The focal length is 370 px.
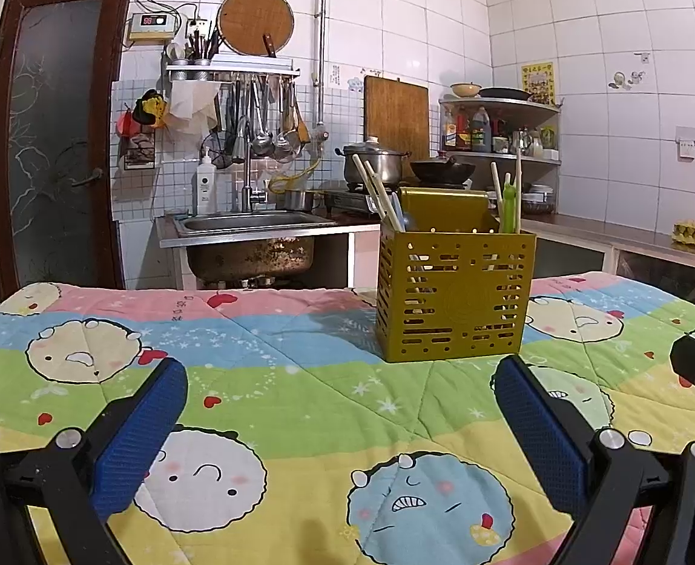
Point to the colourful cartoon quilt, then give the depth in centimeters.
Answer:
(279, 391), 30.1 centimeters

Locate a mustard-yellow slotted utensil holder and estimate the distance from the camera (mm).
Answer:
[453,293], 350 mm

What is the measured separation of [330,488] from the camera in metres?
0.203

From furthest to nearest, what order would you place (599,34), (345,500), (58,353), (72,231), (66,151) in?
(599,34) > (72,231) > (66,151) > (58,353) > (345,500)

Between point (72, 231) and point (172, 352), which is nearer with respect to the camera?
point (172, 352)

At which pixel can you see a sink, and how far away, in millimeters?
(249, 227), 1116 millimeters

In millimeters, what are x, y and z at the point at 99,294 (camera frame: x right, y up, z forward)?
(-369, -23, 471)

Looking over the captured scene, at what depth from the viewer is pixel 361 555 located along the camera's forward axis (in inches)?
6.09

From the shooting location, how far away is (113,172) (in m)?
1.281

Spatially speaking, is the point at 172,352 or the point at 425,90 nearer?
the point at 172,352

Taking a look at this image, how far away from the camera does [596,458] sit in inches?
2.33

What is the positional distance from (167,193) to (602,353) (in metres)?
1.567

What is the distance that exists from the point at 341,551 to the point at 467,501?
79mm

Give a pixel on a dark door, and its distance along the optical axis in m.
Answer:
(55, 137), 1.114 m

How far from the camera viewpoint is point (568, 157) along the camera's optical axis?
1849mm

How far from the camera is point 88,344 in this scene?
1.079ft

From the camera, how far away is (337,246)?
129.2 centimetres

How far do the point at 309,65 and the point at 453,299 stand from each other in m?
1.623

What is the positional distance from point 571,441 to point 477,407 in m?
0.230

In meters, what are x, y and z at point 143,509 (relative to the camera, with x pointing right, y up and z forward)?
(-0.115, -0.134, 0.163)

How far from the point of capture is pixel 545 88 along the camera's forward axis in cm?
186.0
